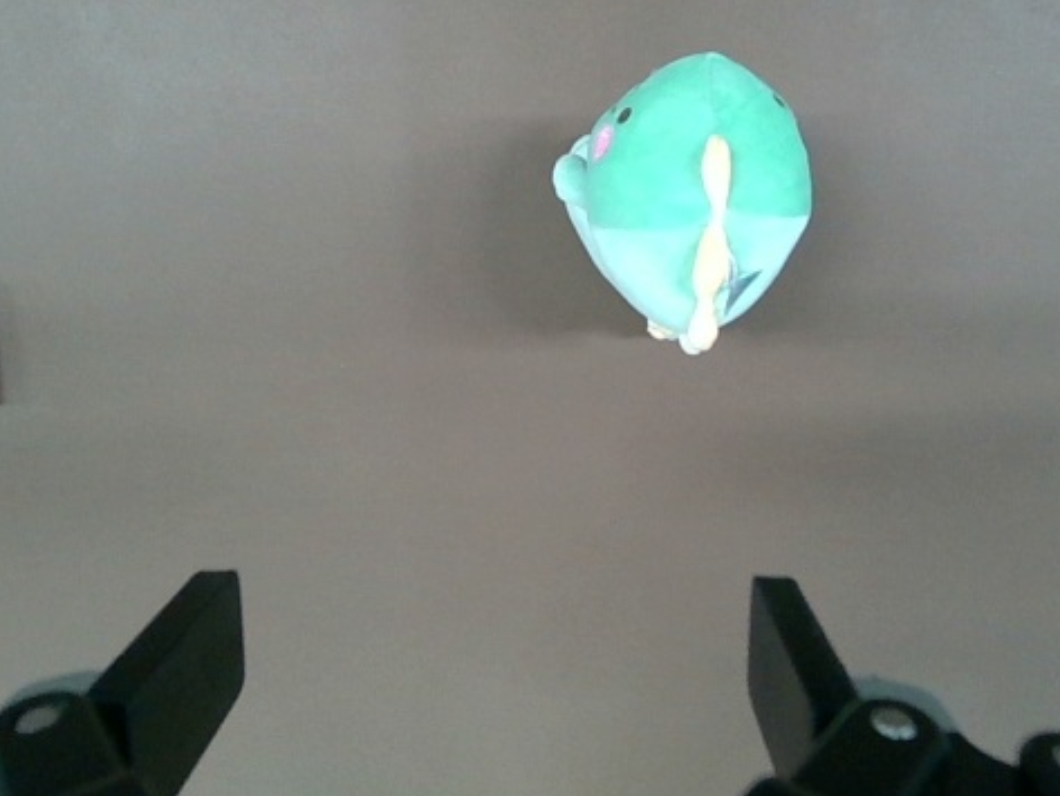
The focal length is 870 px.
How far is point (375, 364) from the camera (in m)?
0.560
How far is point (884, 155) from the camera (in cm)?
53.5
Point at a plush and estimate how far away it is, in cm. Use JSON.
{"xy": [695, 196], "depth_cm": 36.3}
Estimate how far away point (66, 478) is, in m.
0.575
